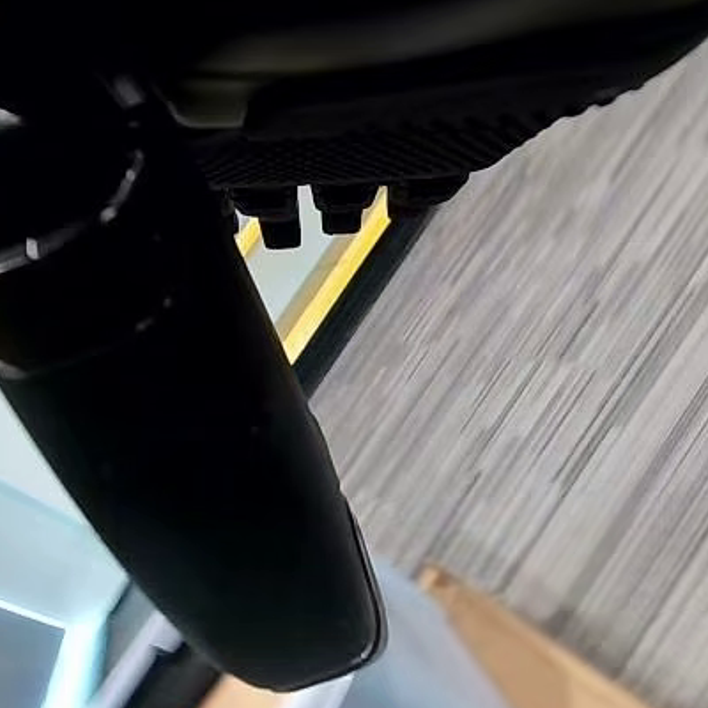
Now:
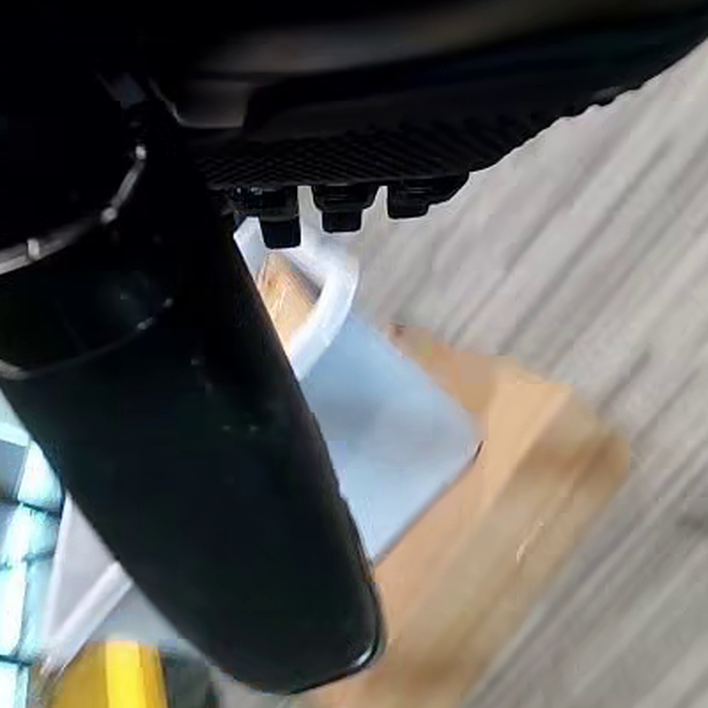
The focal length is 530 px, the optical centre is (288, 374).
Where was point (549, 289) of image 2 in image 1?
[621, 520]
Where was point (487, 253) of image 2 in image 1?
[541, 465]
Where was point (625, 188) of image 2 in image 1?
[690, 403]
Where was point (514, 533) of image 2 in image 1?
out of view
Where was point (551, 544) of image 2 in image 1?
out of view
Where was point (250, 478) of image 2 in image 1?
on the gripper
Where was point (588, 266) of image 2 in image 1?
[664, 496]
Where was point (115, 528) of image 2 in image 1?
on the gripper
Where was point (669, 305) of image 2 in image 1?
out of view
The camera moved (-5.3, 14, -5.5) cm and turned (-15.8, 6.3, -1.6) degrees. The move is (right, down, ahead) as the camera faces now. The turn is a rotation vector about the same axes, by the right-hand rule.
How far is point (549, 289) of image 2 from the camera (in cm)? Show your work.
Same point in image 1: (621, 520)
Lens distortion: small
Corrected for the turn = (621, 520) rotated by (15.8, -6.3, 1.6) degrees = (533, 374)
Shift in y = 374 - 289 = 85 px
Pixels from centre = 374 - 374 = 0 px
Depth = (focal length · move down - pixels from centre · move ahead) / shift = (530 · 14 - 0 · (-5.5)) / 85 = (7420 - 0) / 85 = 7420 / 85 = 87.3 cm
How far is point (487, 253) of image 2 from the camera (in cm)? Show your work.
Same point in image 1: (541, 465)
Lens distortion: small
Corrected for the turn = (541, 465) rotated by (15.8, -6.3, 1.6) degrees = (470, 323)
Shift in y = 323 - 253 = 70 px
Pixels from centre = 323 - 374 = -51 px
Depth = (focal length · move down - pixels from centre · move ahead) / shift = (530 · 14 - (-51) · (-5.5)) / 70 = (7420 - 280.5) / 70 = 7139.5 / 70 = 102.0 cm
